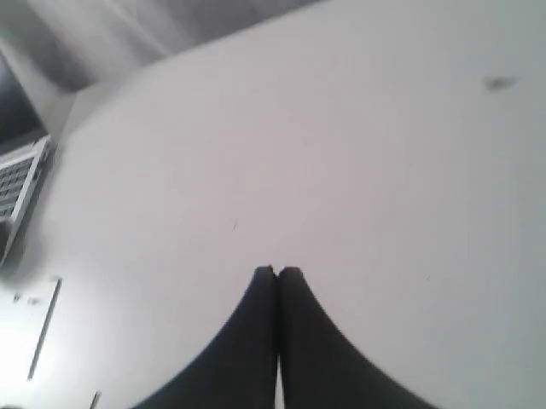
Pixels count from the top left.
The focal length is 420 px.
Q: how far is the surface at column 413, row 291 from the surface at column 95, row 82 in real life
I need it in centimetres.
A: Approx. 77.8 cm
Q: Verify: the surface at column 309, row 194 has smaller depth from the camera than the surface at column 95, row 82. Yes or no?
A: Yes
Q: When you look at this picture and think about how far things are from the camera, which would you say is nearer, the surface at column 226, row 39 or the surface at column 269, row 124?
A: The surface at column 269, row 124
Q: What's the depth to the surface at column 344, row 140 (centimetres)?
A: Approx. 40.4 cm
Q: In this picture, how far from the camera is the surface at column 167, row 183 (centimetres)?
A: Approx. 49.4 cm
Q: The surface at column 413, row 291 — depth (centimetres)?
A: Approx. 30.2 cm
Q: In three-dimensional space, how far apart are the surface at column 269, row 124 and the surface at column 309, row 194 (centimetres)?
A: Approx. 11.3 cm
